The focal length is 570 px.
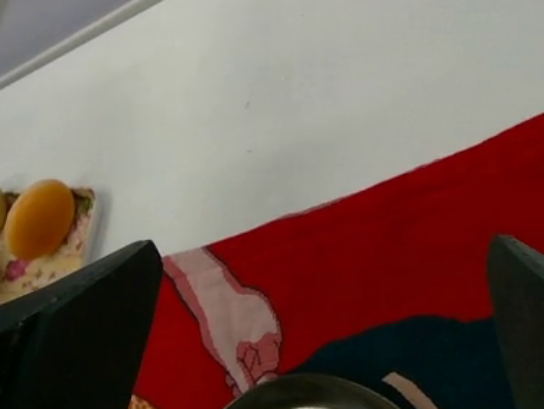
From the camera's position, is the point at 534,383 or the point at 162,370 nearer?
the point at 534,383

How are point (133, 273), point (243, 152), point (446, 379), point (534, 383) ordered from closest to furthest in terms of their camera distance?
1. point (534, 383)
2. point (133, 273)
3. point (446, 379)
4. point (243, 152)

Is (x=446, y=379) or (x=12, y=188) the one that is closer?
(x=446, y=379)

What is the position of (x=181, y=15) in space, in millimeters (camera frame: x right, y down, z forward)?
(-102, -213, 649)

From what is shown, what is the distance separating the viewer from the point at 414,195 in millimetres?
410

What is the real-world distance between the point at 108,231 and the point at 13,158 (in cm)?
22.2

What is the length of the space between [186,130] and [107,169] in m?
0.107

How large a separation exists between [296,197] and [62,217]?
0.267 metres

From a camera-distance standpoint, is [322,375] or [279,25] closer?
[322,375]

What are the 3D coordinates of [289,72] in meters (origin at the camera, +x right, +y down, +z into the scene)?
(0.017, -0.123, 0.530)

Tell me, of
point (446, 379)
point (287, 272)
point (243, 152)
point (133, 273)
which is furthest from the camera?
point (243, 152)

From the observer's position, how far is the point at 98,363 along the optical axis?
0.391ft

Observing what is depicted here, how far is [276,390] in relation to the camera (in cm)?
40.1

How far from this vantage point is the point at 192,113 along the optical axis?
0.584 metres

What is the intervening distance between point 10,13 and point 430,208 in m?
0.601

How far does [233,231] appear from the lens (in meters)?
0.505

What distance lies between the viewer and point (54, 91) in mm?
734

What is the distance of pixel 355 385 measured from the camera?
1.199 ft

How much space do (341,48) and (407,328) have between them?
10.13 inches

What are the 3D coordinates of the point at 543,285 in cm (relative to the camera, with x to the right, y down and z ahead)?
(5.1, 1.5, 10.2)

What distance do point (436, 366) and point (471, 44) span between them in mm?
247

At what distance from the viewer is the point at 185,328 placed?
0.491 metres

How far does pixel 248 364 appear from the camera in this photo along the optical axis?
44.7 cm
